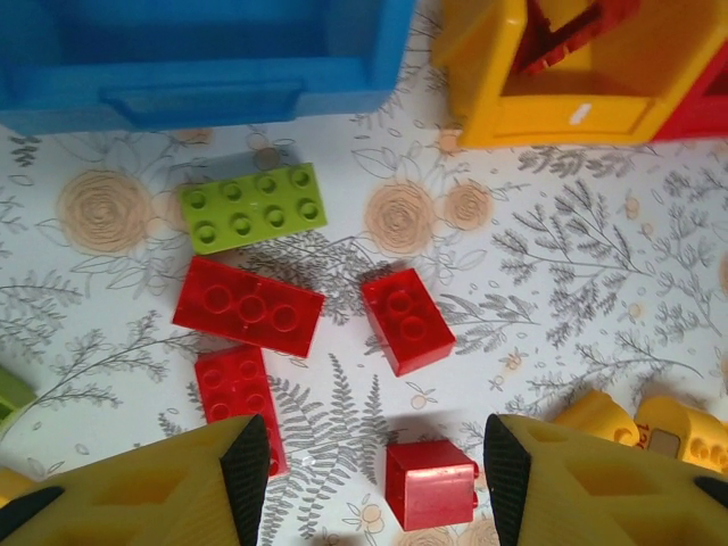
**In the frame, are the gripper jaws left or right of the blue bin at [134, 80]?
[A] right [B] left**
A

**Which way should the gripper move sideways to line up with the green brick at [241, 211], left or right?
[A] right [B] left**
B

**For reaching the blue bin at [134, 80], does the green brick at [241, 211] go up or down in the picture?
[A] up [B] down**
A

